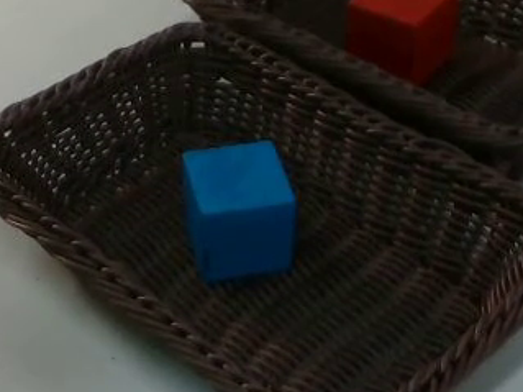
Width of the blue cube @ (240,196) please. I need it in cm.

5.4 cm

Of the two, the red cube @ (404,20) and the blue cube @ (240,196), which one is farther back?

the red cube

